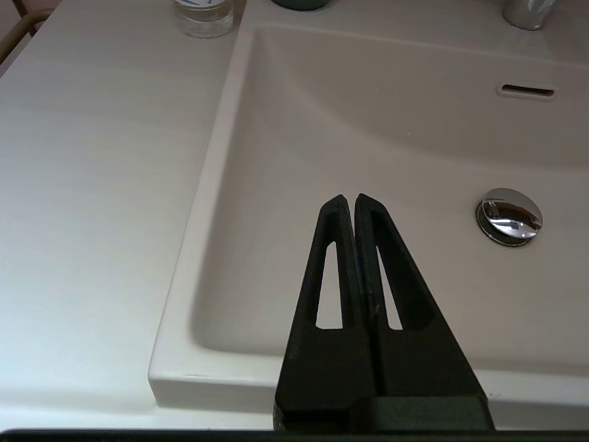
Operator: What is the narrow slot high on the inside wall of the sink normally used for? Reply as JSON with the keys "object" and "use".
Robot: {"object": "overflow opening", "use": "lets excess water drain away so the sink does not spill over"}
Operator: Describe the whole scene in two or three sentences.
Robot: A black two-fingered gripper points over a pale rectangular sink with a shiny metal drain plug and an overflow slot. A light-coloured counter lies to the left, with a clear container near its far edge. Parts of a green object and a metal fitting show along the top of the photo.
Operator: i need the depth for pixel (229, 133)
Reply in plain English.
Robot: Close to 12 in.
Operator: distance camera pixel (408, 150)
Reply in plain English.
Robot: It's roughly 17 in from the lens.
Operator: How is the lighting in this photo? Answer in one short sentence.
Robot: The lighting is rather dim and soft, with a brighter patch toward the left side.
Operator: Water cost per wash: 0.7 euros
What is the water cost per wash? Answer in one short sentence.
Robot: The water cost per wash is 0.7 euros.
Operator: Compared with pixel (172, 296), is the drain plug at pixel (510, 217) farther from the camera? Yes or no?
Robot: yes
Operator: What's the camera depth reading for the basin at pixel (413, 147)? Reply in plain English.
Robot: Maybe 17 in.
